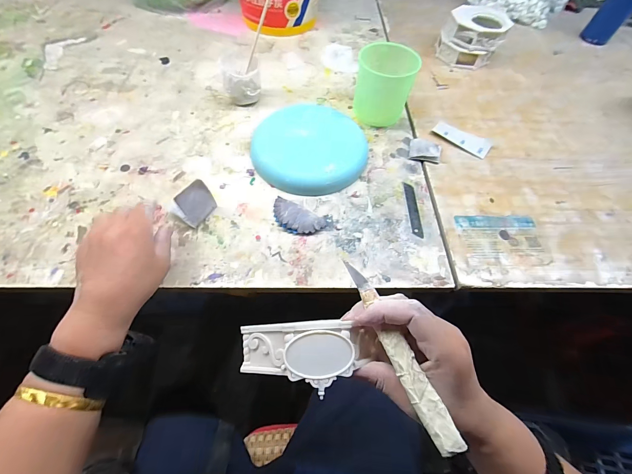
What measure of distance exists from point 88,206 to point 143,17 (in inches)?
21.68

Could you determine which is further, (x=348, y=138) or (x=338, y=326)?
(x=348, y=138)

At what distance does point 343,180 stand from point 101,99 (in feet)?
1.528

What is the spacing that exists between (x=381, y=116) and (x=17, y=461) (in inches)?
22.75

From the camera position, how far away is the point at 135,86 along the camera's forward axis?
1.811ft

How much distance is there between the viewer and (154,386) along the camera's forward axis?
3.346 feet

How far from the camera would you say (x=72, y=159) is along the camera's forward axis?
1.484 feet

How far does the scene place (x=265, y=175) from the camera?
44.6cm

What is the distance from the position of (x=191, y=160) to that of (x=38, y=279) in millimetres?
247

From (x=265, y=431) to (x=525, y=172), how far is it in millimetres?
625

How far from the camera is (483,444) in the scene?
0.223 m

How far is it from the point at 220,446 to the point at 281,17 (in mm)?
837

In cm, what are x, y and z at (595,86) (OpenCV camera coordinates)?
(58.8, -31.6, 62.1)

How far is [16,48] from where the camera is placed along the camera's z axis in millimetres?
604

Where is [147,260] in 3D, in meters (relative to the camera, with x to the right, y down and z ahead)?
(-0.158, 0.022, 0.275)

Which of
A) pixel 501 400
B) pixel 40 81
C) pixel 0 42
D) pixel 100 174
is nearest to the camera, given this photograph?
pixel 100 174

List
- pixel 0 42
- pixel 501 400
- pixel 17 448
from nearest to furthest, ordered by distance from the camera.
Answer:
pixel 17 448 → pixel 0 42 → pixel 501 400

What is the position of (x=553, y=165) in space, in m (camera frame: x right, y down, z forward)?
(0.394, -0.119, 0.489)

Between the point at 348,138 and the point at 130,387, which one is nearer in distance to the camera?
the point at 348,138

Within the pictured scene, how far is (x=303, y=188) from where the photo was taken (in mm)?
429

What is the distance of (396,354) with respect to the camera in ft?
0.721

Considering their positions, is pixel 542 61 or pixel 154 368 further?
pixel 154 368

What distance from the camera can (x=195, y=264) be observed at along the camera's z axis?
373 mm
